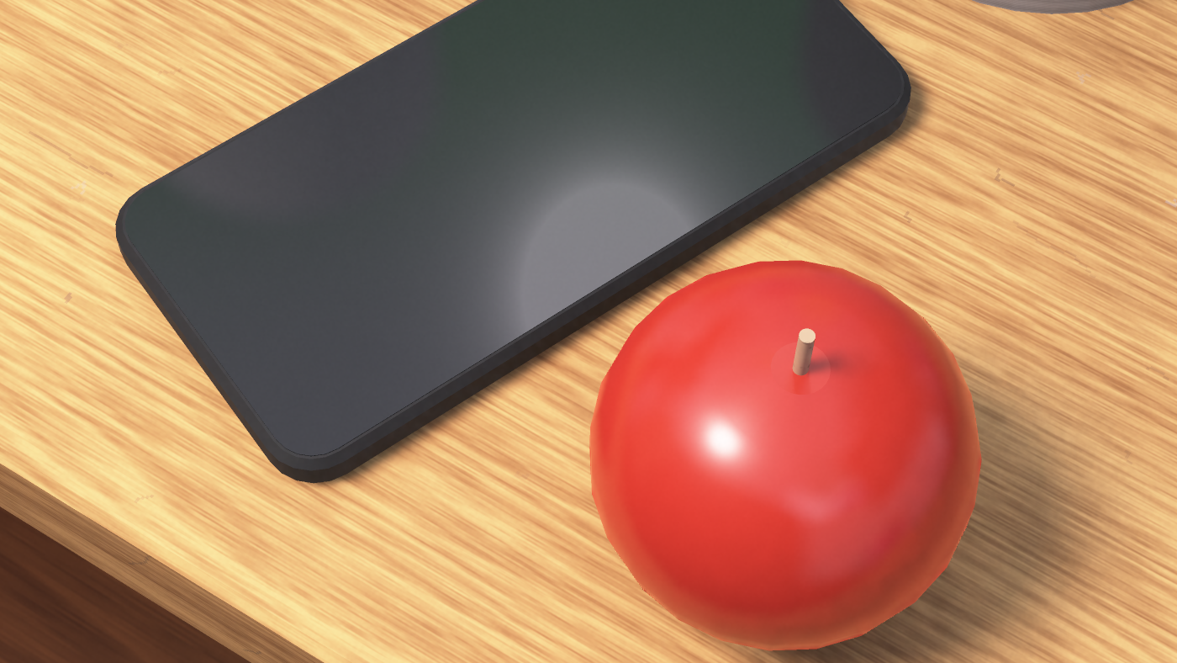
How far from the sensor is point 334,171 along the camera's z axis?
16.84 inches

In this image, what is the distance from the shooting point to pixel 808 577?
350 millimetres

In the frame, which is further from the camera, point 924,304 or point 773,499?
point 924,304

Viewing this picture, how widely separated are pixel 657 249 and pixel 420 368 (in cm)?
4.9

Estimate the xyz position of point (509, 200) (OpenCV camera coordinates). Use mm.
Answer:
(-15, -24, 425)

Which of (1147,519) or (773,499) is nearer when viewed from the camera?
(773,499)

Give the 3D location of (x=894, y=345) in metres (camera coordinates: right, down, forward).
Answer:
(0.048, 0.002, 0.357)

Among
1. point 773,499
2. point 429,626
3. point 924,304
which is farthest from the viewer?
point 924,304

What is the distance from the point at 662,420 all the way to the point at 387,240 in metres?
0.09

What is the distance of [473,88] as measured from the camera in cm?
43.8

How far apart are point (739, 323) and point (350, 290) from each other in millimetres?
89

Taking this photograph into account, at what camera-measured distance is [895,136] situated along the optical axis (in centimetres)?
44.4

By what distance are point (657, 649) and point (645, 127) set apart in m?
0.10

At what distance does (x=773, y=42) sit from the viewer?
44.4 cm

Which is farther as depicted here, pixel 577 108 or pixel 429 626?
pixel 577 108

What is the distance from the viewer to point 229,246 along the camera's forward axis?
16.51 inches

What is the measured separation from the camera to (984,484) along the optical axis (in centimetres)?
40.7

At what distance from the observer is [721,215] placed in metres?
0.42

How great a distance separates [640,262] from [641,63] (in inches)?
1.76

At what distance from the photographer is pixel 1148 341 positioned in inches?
16.62

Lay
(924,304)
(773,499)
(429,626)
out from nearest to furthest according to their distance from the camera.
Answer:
(773,499) → (429,626) → (924,304)

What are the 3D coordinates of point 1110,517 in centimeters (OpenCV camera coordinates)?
(9.2, 3.3, 40.5)

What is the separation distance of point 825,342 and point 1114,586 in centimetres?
8.2
